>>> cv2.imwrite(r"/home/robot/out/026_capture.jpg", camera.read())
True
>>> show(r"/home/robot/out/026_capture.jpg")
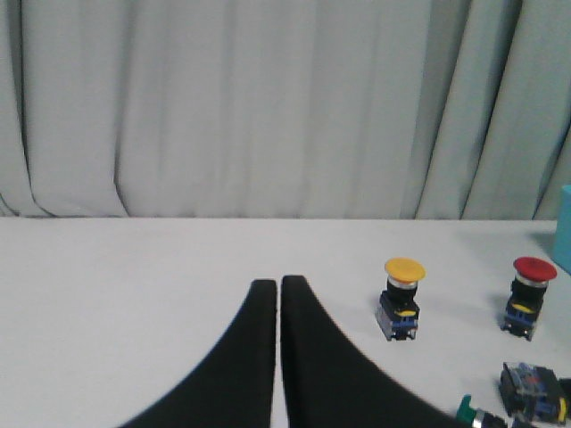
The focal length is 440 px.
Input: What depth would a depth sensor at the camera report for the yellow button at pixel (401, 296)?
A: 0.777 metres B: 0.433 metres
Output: B: 0.433 metres
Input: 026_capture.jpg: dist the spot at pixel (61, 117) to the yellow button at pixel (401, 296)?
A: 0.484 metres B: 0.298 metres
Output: A: 0.484 metres
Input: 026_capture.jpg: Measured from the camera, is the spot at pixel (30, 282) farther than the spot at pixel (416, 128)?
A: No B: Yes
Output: A: No
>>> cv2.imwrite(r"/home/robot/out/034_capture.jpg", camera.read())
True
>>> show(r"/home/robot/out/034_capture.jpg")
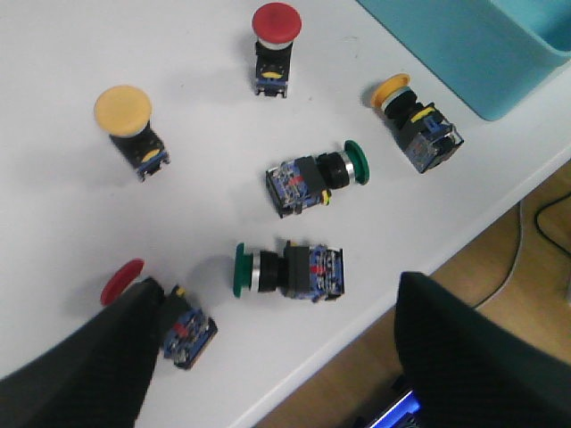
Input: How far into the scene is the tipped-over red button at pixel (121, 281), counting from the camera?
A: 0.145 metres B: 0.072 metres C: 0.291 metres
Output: C: 0.291 metres
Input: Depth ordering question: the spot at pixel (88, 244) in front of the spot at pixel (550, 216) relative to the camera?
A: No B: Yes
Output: B: Yes
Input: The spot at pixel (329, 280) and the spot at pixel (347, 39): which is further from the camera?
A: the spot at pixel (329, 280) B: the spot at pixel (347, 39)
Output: B: the spot at pixel (347, 39)
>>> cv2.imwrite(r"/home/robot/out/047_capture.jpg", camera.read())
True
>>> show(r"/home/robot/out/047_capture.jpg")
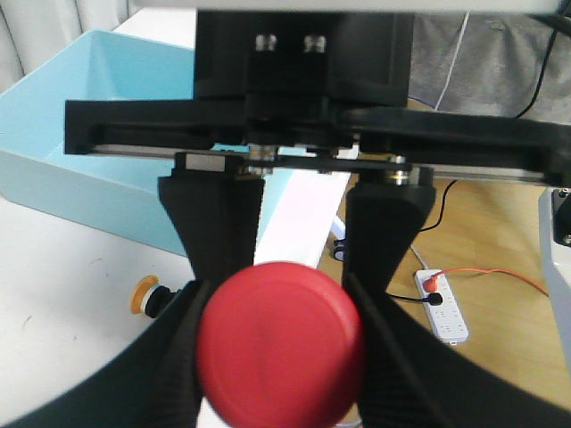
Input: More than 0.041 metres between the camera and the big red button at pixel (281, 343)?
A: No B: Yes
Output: B: Yes
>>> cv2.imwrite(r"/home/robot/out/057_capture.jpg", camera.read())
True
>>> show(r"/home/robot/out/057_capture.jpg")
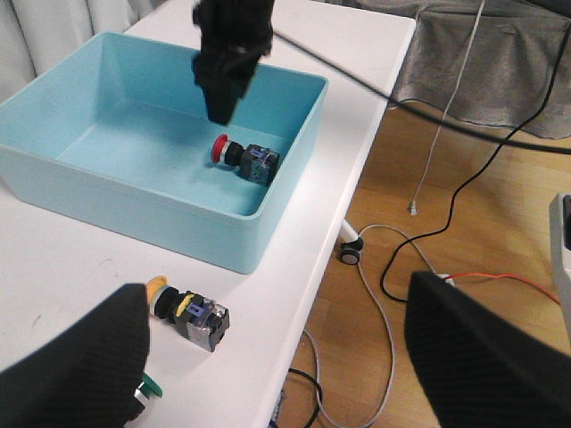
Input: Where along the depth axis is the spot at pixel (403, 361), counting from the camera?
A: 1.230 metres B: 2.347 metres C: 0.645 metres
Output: A: 1.230 metres
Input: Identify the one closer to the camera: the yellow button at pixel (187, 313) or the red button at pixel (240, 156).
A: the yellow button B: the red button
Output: A: the yellow button
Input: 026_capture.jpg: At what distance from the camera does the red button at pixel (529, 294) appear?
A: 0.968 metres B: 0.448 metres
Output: B: 0.448 metres
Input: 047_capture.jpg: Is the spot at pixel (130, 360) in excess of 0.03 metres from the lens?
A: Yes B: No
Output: A: Yes
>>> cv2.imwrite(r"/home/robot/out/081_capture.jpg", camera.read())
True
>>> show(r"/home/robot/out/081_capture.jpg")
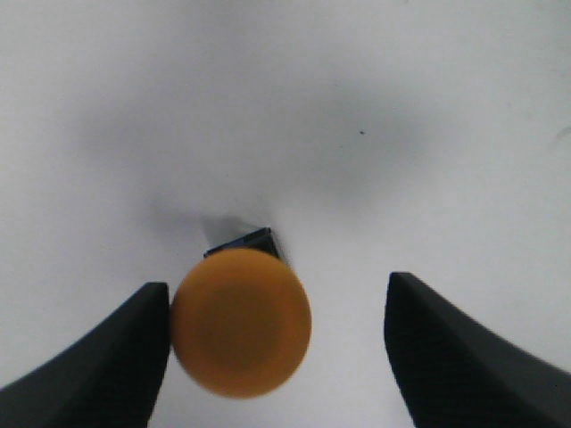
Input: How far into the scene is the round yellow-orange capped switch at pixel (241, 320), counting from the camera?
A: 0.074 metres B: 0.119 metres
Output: B: 0.119 metres
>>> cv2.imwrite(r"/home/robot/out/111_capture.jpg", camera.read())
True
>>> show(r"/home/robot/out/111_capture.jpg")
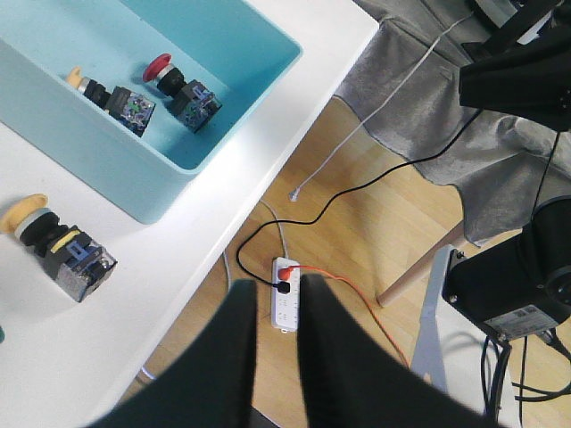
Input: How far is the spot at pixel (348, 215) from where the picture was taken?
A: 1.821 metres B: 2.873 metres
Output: A: 1.821 metres
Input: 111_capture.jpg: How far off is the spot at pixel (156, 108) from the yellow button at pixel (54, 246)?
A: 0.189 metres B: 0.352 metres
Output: A: 0.189 metres
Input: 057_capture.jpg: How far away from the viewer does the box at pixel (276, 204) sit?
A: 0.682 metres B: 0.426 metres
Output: B: 0.426 metres
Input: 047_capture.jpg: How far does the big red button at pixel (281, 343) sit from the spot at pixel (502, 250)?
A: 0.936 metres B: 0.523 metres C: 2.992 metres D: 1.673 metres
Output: D: 1.673 metres
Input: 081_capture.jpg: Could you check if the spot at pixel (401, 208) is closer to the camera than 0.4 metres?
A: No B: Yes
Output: B: Yes
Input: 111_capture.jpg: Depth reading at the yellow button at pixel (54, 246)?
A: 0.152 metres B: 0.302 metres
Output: B: 0.302 metres
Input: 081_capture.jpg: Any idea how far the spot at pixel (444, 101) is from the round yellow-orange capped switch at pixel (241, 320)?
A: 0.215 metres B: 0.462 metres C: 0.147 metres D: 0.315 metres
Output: C: 0.147 metres
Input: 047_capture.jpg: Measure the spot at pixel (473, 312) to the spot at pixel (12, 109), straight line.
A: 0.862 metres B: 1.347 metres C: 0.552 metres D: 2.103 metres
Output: B: 1.347 metres
